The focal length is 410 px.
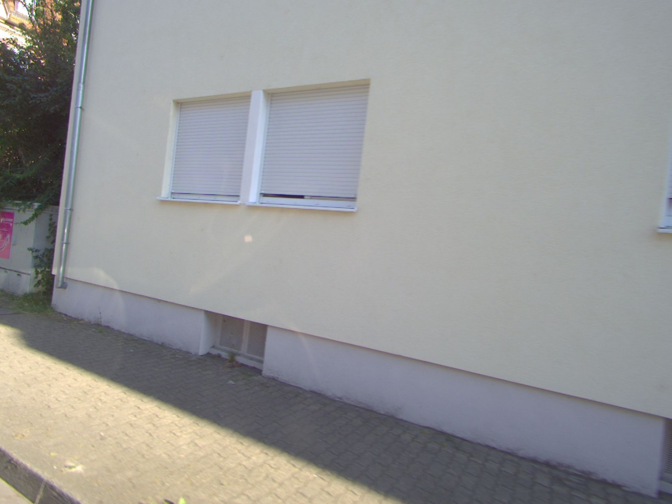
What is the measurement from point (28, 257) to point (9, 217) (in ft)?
3.32

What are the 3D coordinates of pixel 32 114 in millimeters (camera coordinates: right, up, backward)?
(-5416, 2368, -7461)

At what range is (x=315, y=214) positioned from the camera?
439cm

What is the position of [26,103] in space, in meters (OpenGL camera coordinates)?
(-5.59, 2.57, -7.55)

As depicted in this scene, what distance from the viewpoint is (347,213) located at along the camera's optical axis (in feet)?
13.7

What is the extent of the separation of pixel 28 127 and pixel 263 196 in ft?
21.2

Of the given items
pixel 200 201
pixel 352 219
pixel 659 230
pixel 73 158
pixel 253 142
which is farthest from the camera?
pixel 73 158

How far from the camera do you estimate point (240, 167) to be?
5.03 metres

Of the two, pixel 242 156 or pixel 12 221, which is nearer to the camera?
pixel 242 156

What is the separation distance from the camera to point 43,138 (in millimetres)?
8610

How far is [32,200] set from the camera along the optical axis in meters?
7.95

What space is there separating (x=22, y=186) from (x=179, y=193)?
622 centimetres

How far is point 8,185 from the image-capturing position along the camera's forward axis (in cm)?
777

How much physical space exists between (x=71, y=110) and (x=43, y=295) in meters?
2.91

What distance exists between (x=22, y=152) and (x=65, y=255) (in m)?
3.81

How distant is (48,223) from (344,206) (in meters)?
6.05

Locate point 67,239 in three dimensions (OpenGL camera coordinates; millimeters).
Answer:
(-4109, 179, -6331)

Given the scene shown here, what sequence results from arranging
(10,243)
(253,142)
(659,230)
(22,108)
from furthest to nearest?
(22,108) > (10,243) > (253,142) > (659,230)

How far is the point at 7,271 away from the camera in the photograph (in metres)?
7.63

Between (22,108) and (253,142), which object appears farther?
(22,108)

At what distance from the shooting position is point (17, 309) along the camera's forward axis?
21.2ft

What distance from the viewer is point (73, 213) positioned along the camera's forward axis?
6428 mm
